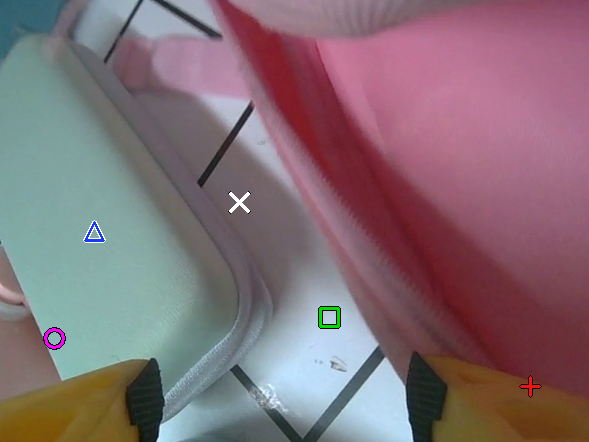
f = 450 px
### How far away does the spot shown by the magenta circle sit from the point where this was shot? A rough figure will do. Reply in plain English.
Estimated at 15 cm.

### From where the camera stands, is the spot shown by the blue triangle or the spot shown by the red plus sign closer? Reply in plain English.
The spot shown by the red plus sign is in front.

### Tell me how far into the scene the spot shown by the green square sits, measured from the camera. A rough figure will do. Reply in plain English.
Depth: 16 cm.

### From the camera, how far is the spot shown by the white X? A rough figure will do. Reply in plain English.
18 cm or so.

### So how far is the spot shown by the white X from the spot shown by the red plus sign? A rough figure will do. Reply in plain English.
I get 13 cm.

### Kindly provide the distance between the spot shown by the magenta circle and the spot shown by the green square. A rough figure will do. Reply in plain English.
approx 9 cm

